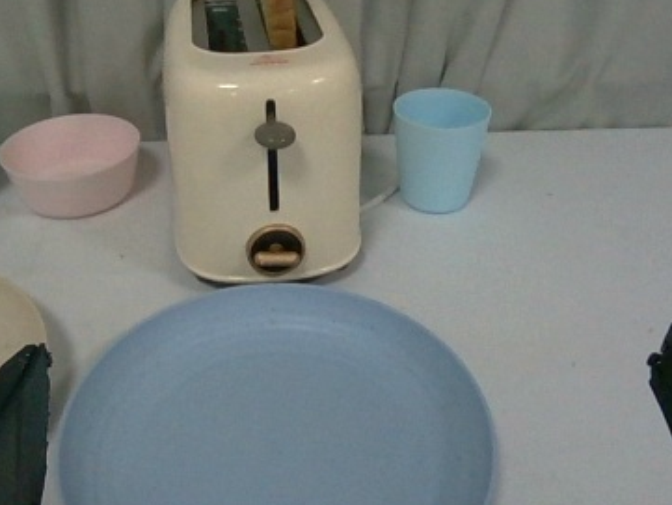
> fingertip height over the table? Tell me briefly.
The fingertips are 0.260 m off the table.
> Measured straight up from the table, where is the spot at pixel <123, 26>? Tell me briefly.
The spot at pixel <123, 26> is 0.128 m above the table.
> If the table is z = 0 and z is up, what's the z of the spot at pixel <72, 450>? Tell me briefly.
The spot at pixel <72, 450> is 0.020 m above the table.
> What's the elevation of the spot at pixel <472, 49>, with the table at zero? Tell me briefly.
Measured up from the table, the spot at pixel <472, 49> is at 0.096 m.
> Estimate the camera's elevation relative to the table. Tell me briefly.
The lens's height over the table is 0.330 m.
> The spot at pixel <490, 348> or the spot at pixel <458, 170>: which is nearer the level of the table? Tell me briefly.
The one that's lower is the spot at pixel <490, 348>.
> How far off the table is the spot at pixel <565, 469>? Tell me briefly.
The spot at pixel <565, 469> is 0.000 m above the table.
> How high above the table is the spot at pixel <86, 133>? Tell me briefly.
Relative to the table, the height of the spot at pixel <86, 133> is 0.033 m.
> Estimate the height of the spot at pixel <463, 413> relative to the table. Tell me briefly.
The spot at pixel <463, 413> is 0.019 m above the table.
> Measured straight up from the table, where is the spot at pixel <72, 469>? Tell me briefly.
Relative to the table, the height of the spot at pixel <72, 469> is 0.018 m.
